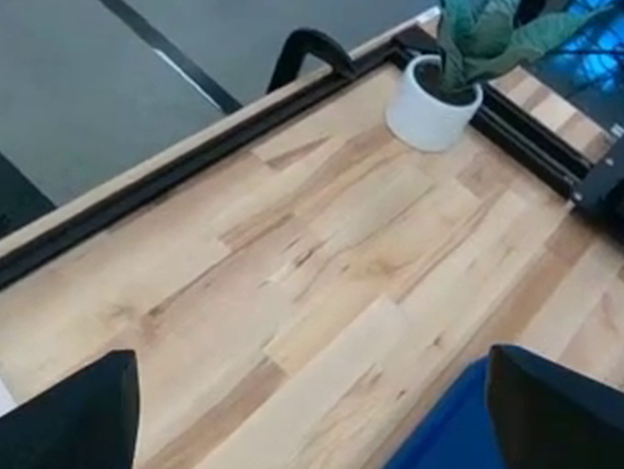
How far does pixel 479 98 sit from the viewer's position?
82.8 cm

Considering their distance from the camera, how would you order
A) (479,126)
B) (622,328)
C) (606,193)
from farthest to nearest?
(479,126), (606,193), (622,328)

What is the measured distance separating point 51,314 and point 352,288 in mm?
299

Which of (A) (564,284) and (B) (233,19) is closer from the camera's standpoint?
(A) (564,284)

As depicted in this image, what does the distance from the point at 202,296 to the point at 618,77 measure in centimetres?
272.1

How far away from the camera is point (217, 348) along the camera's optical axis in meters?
0.588

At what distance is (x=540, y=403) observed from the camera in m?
0.091

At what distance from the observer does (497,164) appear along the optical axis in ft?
2.902

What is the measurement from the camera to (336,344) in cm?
63.4

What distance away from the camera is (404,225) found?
2.497ft

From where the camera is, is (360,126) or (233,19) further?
(233,19)

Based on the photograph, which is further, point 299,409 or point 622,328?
point 622,328

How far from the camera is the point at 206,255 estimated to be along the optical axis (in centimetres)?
64.7

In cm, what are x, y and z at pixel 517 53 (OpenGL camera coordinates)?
(21.8, 19.3, -73.1)

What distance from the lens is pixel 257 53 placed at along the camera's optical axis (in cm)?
230.4

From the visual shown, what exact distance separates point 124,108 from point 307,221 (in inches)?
54.88

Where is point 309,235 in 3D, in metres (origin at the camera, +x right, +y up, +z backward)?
(-0.004, -0.002, -0.706)

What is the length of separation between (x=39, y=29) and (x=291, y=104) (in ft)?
5.101

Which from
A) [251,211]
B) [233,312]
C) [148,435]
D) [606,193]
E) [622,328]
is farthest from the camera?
[606,193]

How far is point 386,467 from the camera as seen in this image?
55.9 centimetres

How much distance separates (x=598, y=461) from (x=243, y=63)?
2262mm

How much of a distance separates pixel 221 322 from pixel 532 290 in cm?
37.1

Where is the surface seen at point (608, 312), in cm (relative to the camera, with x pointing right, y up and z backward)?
(34.1, -9.1, -78.5)
